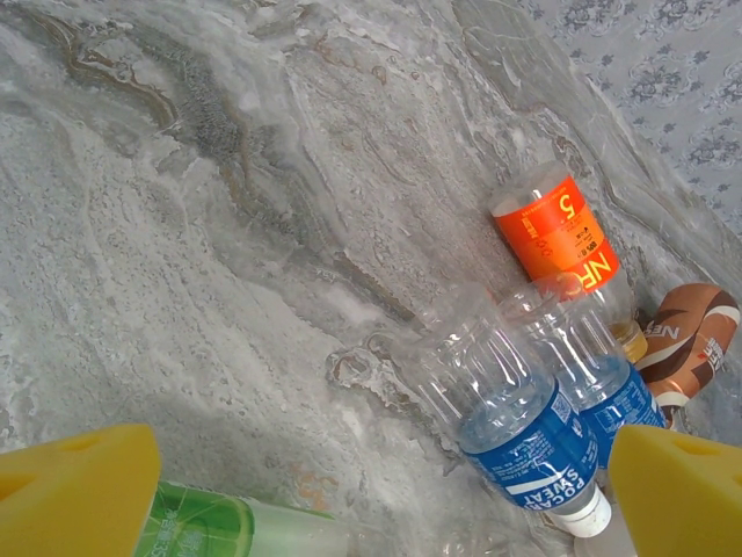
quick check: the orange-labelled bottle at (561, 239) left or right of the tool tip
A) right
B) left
A)
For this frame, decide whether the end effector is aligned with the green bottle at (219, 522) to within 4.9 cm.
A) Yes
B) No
B)
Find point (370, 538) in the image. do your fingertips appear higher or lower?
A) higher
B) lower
A)
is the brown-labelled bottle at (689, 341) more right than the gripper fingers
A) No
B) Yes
B)
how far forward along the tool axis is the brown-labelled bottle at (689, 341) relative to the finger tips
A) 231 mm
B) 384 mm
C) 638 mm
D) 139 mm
A)
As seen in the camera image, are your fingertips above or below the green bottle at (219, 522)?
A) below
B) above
B)
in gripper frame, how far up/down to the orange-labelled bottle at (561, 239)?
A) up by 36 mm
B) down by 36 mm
B)
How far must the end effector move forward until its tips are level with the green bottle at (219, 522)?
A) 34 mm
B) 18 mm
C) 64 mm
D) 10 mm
A)
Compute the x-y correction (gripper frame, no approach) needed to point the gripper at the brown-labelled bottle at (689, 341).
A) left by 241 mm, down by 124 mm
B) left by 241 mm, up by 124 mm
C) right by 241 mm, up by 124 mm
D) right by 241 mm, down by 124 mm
D)
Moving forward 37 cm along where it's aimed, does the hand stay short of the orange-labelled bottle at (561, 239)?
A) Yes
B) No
B)
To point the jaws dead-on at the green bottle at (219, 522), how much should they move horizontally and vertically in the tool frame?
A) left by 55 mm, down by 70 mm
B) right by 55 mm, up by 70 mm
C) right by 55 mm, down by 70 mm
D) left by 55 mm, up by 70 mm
A)
